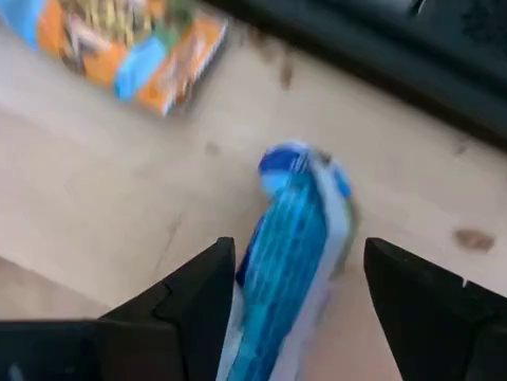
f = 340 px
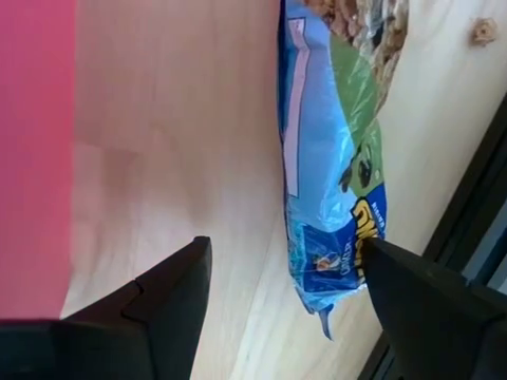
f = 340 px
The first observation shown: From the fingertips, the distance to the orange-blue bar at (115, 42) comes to 8.6 centimetres.
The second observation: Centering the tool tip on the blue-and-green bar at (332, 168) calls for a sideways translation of 1.0 centimetres to the right.
